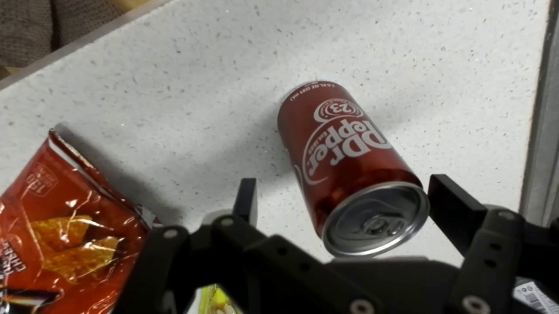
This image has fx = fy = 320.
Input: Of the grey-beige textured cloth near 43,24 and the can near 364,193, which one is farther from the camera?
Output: The grey-beige textured cloth
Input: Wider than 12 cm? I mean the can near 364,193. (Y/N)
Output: N
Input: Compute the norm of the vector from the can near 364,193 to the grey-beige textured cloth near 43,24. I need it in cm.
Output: Approx. 29.6 cm
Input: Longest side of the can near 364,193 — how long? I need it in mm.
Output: Approx. 111 mm
